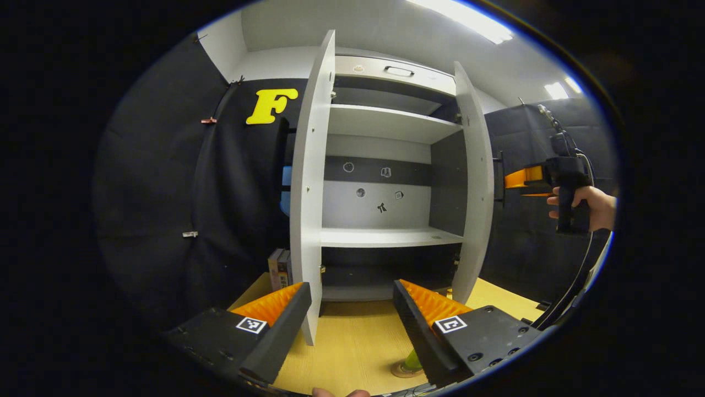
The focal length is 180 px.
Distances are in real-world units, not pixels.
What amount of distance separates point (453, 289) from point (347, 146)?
77.2 centimetres

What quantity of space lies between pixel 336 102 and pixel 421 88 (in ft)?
1.227

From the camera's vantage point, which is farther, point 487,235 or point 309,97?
point 487,235

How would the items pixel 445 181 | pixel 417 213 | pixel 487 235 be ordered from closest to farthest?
pixel 487 235 → pixel 445 181 → pixel 417 213

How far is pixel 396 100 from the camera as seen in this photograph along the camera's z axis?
2.062 feet

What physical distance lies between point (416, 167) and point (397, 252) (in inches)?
17.60

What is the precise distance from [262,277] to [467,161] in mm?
1057

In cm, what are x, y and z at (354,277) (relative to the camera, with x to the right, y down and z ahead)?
(1.0, 32.4, 60.7)

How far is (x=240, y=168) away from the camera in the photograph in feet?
2.607

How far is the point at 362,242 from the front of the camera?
0.460 metres

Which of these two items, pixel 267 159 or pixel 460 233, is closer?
pixel 460 233

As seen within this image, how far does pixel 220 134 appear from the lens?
74.8 centimetres

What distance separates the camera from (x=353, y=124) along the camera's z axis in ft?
2.031

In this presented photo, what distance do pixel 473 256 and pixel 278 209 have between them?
865mm

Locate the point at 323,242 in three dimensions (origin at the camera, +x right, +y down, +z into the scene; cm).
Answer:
(-7.5, 12.4, 44.2)

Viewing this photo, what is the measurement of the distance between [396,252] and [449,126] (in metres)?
0.634

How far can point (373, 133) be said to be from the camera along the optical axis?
0.702 m

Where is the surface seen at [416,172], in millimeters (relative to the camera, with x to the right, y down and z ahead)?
(302, -151, 771)

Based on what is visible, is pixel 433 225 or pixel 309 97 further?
pixel 433 225

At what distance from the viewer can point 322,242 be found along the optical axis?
1.448 ft

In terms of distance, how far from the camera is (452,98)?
20.37 inches

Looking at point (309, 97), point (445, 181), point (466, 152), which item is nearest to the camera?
point (309, 97)

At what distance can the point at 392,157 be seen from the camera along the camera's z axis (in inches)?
30.03
